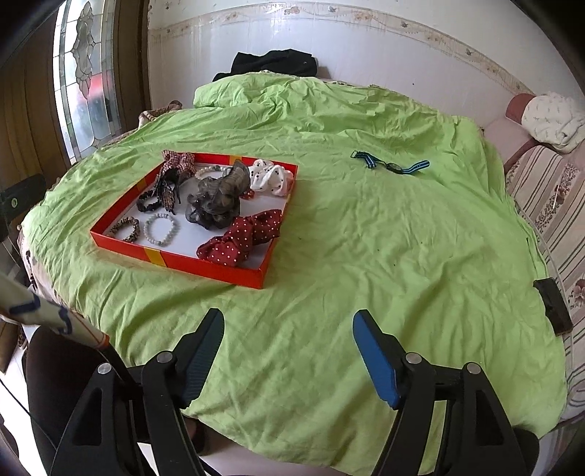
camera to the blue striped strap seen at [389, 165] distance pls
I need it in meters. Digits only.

0.516

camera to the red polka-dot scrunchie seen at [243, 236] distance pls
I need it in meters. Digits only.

0.213

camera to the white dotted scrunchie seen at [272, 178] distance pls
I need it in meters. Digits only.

0.335

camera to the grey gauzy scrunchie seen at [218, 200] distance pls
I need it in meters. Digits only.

0.241

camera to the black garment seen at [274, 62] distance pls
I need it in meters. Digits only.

0.625

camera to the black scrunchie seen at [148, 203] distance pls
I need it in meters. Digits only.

0.310

